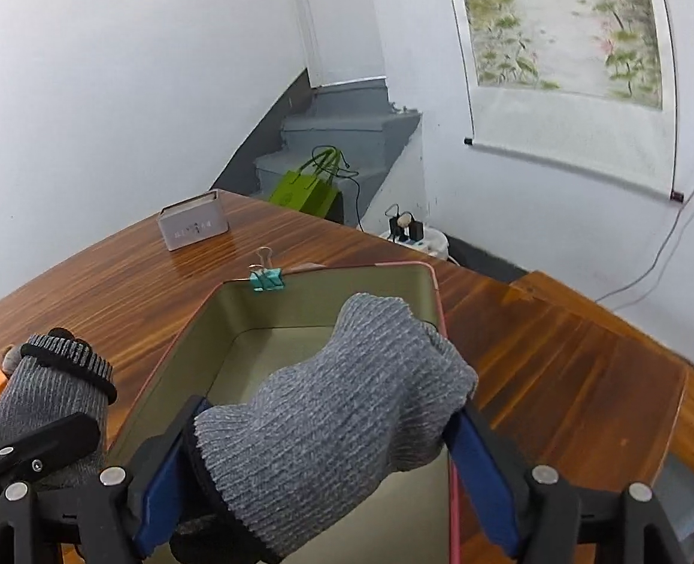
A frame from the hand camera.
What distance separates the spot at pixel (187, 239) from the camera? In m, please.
0.564m
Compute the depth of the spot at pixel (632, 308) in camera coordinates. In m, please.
0.894m
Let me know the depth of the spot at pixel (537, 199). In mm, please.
1095mm
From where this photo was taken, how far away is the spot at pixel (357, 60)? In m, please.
1.636m
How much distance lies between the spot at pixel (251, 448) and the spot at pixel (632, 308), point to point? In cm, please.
122.7cm
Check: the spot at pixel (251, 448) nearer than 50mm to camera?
no
